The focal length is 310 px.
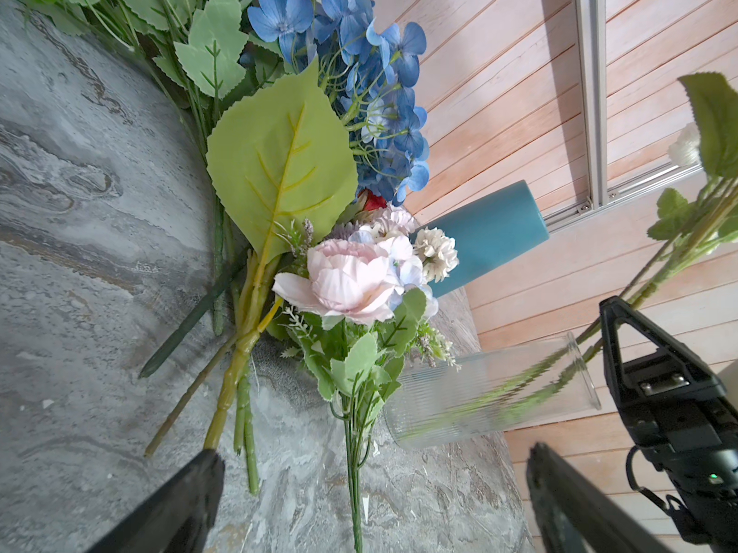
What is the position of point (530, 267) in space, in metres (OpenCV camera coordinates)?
(0.448, -0.022, 0.857)

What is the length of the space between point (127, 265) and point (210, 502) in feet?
0.510

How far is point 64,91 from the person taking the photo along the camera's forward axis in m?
0.194

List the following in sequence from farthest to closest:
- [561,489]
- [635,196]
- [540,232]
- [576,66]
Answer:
[635,196] → [576,66] → [540,232] → [561,489]

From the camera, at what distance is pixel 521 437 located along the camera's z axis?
2.438ft

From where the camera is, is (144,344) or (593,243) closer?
(144,344)

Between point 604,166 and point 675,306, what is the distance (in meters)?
0.324

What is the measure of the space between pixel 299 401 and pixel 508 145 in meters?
0.625

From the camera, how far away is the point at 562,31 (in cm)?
48.4

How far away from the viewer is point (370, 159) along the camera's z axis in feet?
1.024

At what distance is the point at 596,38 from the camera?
1.466 ft

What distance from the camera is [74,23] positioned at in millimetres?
197

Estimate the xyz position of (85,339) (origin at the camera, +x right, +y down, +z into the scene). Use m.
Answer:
(-0.144, 0.030, 0.158)

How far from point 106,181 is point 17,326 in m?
0.093

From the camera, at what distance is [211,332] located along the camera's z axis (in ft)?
0.701

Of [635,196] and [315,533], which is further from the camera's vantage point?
[635,196]

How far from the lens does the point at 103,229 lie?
0.600ft

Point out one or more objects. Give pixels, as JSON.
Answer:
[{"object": "clear ribbed glass vase", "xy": [489, 393]}]
